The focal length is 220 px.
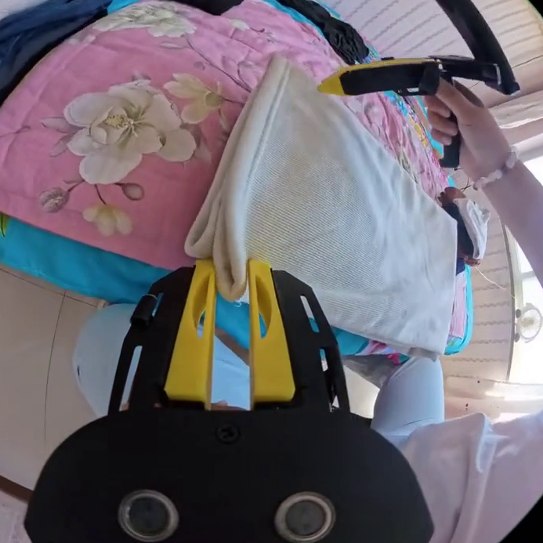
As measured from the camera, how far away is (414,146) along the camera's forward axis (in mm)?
649

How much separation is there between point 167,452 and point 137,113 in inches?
9.56

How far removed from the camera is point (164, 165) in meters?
0.167

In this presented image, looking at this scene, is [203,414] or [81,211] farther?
[81,211]

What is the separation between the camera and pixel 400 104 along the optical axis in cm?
78.0

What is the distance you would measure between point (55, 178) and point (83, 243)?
0.211ft

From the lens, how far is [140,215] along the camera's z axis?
0.162m

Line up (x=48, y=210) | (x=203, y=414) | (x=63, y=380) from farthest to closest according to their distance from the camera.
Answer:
(x=63, y=380) → (x=48, y=210) → (x=203, y=414)

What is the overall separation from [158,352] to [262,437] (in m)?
0.044

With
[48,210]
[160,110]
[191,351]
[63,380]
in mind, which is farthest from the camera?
[63,380]

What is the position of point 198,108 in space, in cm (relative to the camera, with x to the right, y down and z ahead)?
(-7.1, -17.2, 18.4)

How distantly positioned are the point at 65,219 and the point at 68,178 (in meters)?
0.035

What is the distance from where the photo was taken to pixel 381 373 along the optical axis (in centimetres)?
63.8

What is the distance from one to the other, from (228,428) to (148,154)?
0.205 m

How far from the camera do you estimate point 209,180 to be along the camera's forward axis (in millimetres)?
192

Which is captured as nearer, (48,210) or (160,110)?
(48,210)

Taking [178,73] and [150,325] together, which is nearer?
[150,325]

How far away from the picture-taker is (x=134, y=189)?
154mm

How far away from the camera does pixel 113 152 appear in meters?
0.139

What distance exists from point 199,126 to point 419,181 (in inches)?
28.50

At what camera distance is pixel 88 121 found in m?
0.122

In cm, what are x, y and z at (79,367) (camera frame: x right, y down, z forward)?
(-18.5, 10.0, 15.2)

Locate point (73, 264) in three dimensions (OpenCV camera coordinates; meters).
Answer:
(-0.188, -0.004, 0.155)
